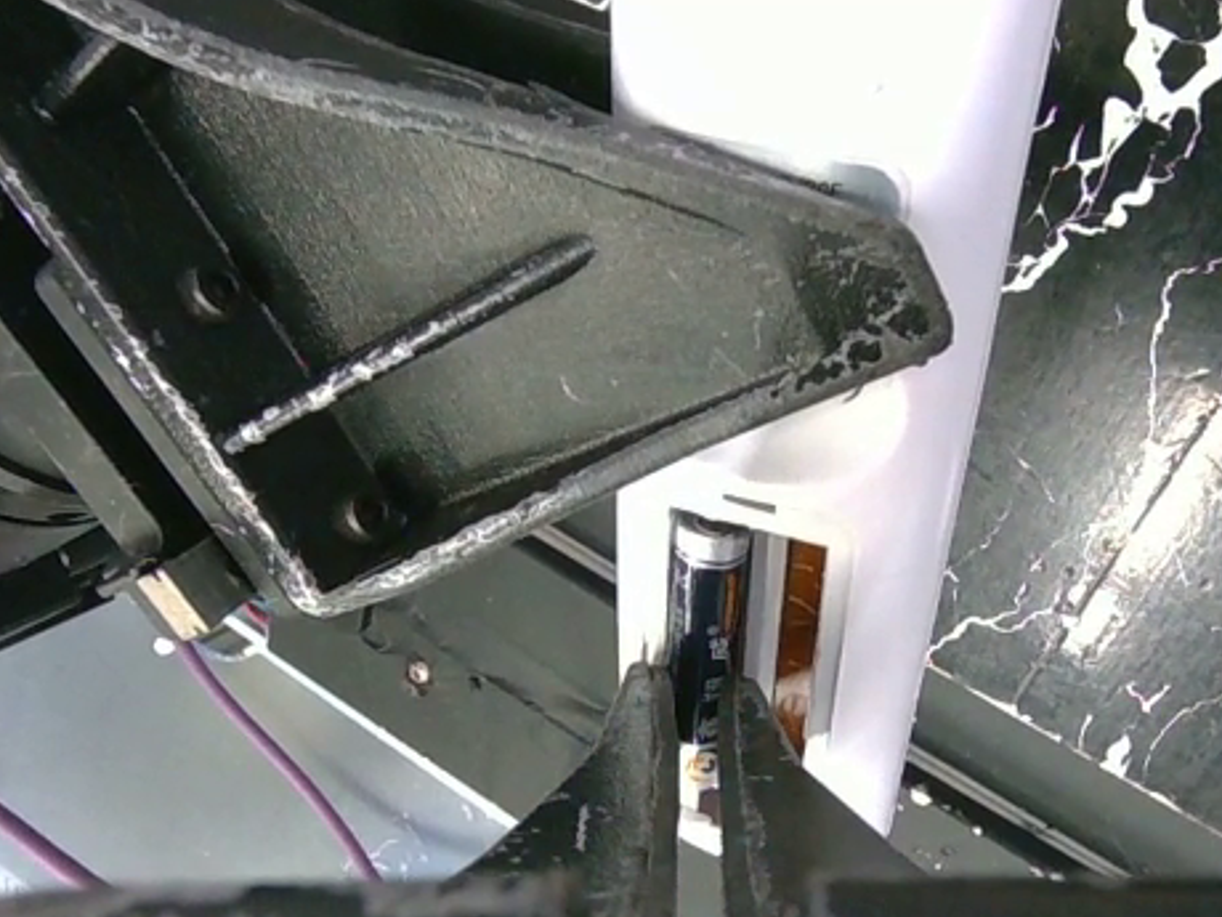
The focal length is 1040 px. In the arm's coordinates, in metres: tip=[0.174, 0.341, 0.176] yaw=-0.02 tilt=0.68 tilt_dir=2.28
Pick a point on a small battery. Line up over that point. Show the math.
Small battery: pixel (710, 551)
Where the gripper would land: (1006, 441)
Error right in the image ≈ 0.005 m, ignoring height (the point only appears left of the landing spot because of the viewpoint)
Error up in the image ≈ 0.028 m, ignoring height (the point only appears below the landing spot because of the viewpoint)
Image right, in the arm's axes = (cos(yaw), sin(yaw)) = (cos(-0.02), sin(-0.02)) = (1.000, -0.020)
Image up, in the arm's axes = (-sin(yaw), cos(yaw)) = (0.020, 1.000)
Move = error right × image right + error up × image up = 0.005 × (1.000, -0.020) + 0.028 × (0.020, 1.000) = (0.006, 0.028) m
Target = tip + move = (0.174, 0.341) + (0.006, 0.028) = (0.180, 0.369) m
Distance to move = √(0.006² + 0.028²) = 0.029 m
Lined up already (within 0.02 m)? 0.029 ≥ 0.02, so no
